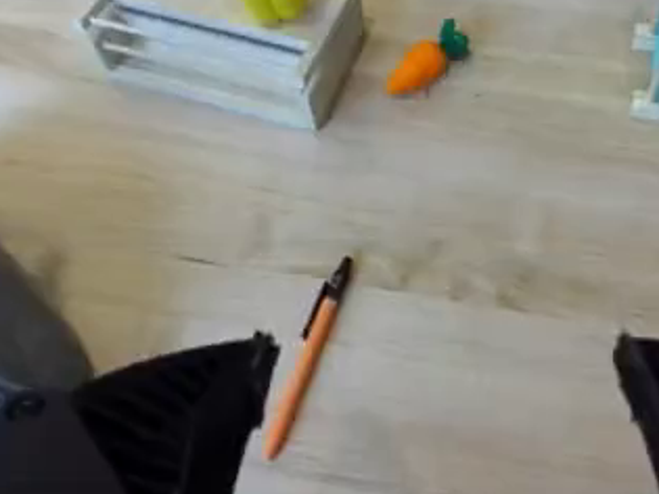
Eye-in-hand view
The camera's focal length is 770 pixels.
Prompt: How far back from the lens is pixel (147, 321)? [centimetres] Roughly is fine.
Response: Estimated at 55 centimetres.

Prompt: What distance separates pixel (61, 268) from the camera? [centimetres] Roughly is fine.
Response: Its depth is about 58 centimetres.

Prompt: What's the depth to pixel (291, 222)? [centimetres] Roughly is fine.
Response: 57 centimetres, roughly.

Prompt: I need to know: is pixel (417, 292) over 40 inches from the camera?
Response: no

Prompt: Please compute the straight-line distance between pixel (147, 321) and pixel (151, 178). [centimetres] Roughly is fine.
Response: 12 centimetres

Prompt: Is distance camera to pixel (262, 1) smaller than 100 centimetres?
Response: yes

